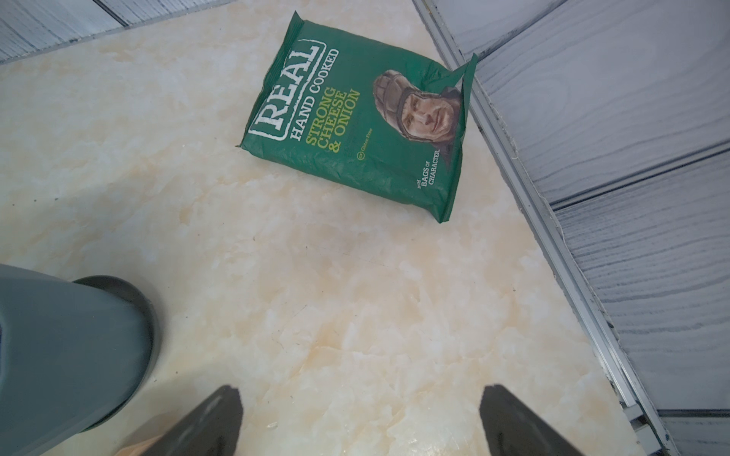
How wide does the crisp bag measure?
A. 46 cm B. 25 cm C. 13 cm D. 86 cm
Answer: B. 25 cm
